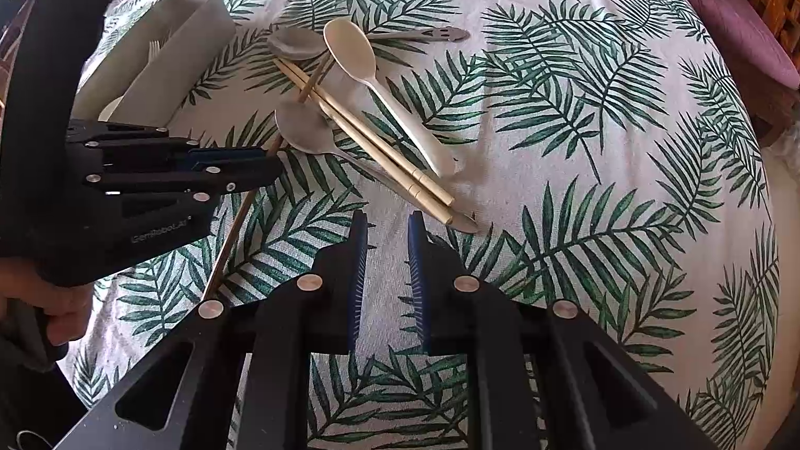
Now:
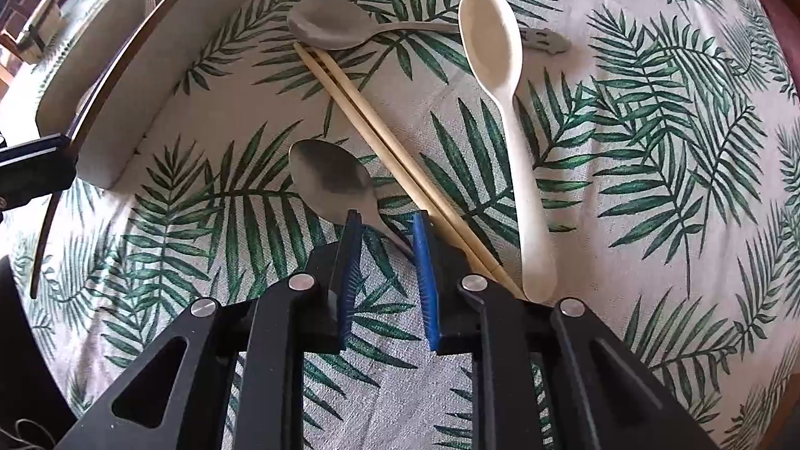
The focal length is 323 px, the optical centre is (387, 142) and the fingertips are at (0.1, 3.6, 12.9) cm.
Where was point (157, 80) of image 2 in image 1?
[167, 99]
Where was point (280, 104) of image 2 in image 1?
[266, 98]
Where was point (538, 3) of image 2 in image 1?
[442, 11]
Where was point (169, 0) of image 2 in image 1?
[174, 40]
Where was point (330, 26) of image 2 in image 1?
[299, 45]
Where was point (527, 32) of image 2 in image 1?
[433, 31]
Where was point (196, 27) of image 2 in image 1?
[194, 60]
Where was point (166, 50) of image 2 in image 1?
[172, 78]
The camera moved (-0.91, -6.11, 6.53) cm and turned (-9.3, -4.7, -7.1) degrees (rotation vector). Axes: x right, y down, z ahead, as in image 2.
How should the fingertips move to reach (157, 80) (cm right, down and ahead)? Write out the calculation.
Same point in image 1: (167, 99)
Lens distortion: too large to triangulate
Estimated depth ≈ 17.3 cm
Right of the camera ≈ -15.4 cm
Down from the camera ≈ -4.2 cm
From the fingertips = (right, down, depth) − fingertips = (-15.4, -4.2, 17.3) − (0.1, 3.6, 12.9) = (-15.5, -7.8, 4.4) cm
Between the fingers? no
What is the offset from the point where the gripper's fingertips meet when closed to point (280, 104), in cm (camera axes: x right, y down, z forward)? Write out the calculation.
Same point in image 1: (266, 98)
Lens distortion: small
Without the rotation = (266, 98) rotated by (9.3, 4.7, 7.1) degrees = (301, 32)
Shift in y = 32 − 104 = -72 px
Pixels from centre = 32 − 142 = -110 px
Depth = (focal length × move down − pixels from centre × move ahead) / shift = (323 × (-6.11) − (-110) × 6.53) / (-72) = (-1973.53 − (-718.3)) / (-72) = -1255.23 / (-72) = 17.4 cm
Right of the camera ≈ -6.0 cm
Down from the camera ≈ -2.1 cm
From the fingertips = (right, down, depth) − fingertips = (-6.0, -2.1, 17.4) − (0.1, 3.6, 12.9) = (-6.1, -5.7, 4.5) cm
Between the fingers? no
